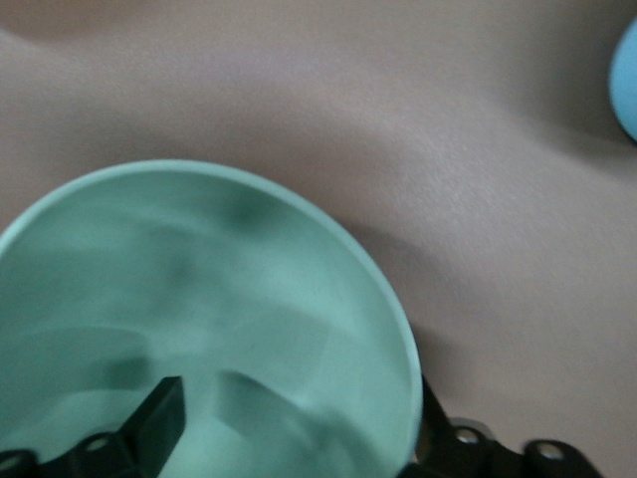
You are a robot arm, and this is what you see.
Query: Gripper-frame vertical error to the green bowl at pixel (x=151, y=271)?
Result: Up: 2.0 in
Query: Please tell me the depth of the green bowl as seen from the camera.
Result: 5.7 in
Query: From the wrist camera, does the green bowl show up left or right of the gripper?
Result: Left
